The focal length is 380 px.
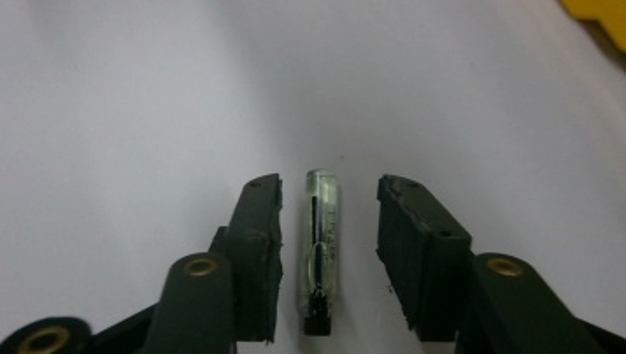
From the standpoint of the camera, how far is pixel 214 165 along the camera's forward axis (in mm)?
132

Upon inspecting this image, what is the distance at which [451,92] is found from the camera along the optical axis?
6.12 inches

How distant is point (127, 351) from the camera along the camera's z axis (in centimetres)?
6.3

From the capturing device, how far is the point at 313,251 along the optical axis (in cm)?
12.1

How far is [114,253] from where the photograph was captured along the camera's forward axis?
4.65 inches

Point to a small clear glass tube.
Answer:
[320, 244]

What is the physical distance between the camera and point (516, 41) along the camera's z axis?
0.169m

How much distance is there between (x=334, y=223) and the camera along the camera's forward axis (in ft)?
0.414

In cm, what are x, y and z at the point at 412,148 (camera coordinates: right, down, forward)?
(3.7, -1.1, 14.5)

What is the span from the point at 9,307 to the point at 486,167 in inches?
6.54

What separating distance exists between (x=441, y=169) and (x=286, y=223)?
0.200 feet

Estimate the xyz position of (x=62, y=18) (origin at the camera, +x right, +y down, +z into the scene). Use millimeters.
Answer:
(-98, -62, 145)

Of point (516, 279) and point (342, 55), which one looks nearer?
point (516, 279)

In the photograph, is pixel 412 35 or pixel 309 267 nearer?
pixel 309 267

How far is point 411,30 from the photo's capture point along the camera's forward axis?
164 millimetres

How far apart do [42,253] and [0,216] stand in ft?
0.063

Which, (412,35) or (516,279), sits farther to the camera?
(412,35)

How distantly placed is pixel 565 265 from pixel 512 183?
1.31 inches
